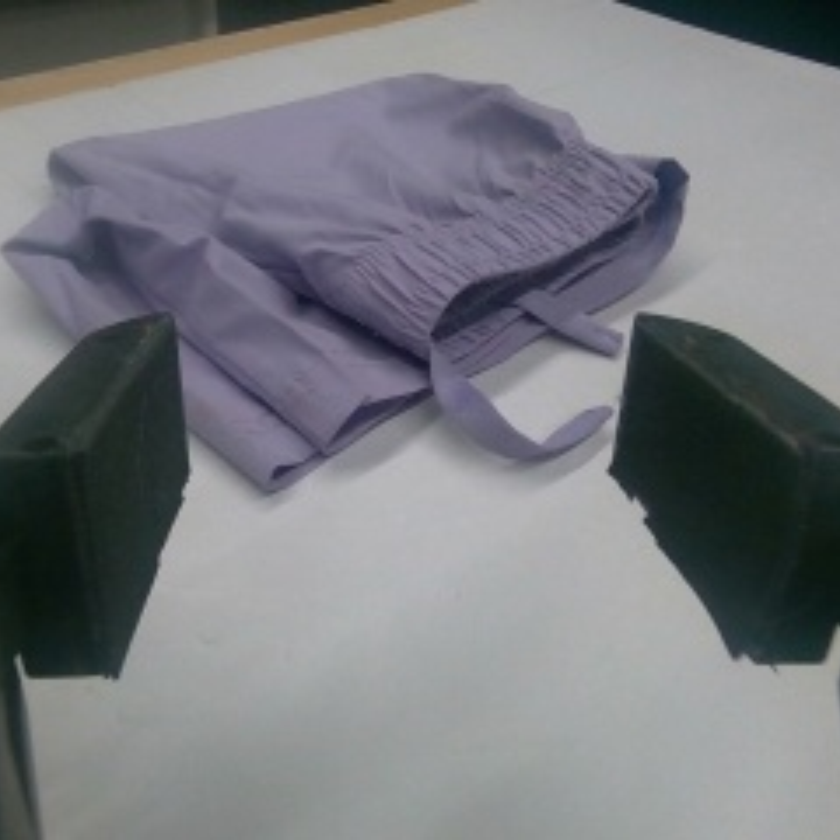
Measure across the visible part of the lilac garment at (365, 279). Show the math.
Actual size ≈ 22.3 cm
Opposite edges: (58, 315), (670, 245)
Size in the image = √((670 − 58)² + (315 − 245)²) = 616 px
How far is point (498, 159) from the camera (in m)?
0.32
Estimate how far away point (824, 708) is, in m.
0.17
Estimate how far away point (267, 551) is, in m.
0.19
